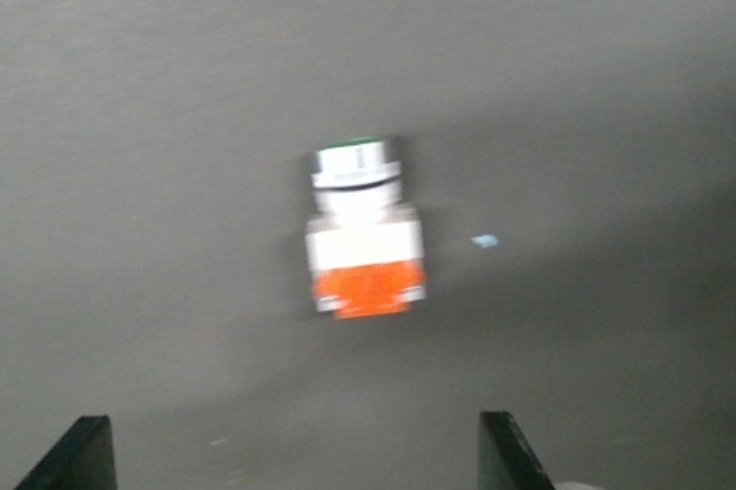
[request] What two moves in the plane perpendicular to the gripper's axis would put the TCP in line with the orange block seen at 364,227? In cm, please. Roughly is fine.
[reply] The sideways and vertical offset from the gripper's axis to the orange block seen at 364,227 is 2 cm to the right and 5 cm up.
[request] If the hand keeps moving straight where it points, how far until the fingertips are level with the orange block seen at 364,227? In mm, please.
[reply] That'd be 68 mm.
